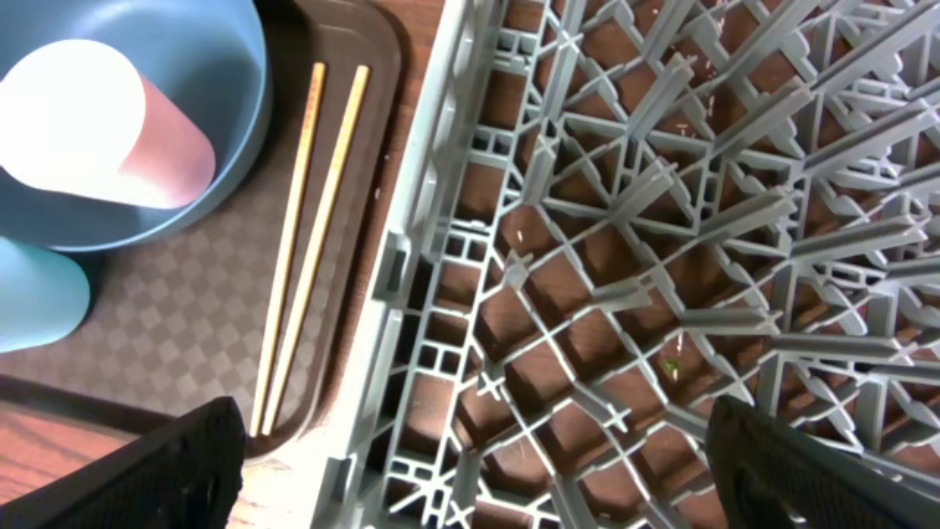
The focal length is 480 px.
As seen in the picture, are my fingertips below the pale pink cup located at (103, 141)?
yes
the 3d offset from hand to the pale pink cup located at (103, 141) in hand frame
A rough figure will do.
7 inches left / 1 inch up / 6 inches forward
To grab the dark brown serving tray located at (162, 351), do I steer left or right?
left
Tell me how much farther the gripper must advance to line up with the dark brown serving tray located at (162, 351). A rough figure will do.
7 inches
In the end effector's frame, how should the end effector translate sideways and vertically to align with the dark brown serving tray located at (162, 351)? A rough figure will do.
8 inches left, then 4 inches down
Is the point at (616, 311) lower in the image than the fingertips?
no
